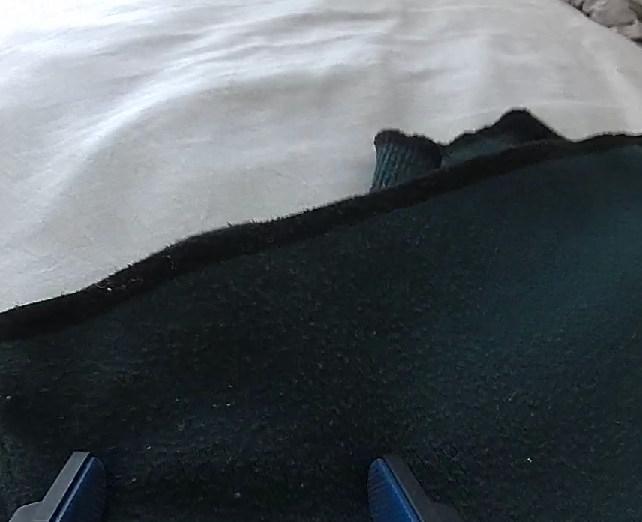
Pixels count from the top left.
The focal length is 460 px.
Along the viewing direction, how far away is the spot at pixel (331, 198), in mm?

Around 195 mm

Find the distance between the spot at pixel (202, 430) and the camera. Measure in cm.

Around 10.9 cm

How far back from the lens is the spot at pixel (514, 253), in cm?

Around 16.8 cm

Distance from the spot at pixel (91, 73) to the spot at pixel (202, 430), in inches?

Around 10.4 in

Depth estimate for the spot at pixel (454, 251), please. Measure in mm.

Around 163 mm

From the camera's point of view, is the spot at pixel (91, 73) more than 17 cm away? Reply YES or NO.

YES

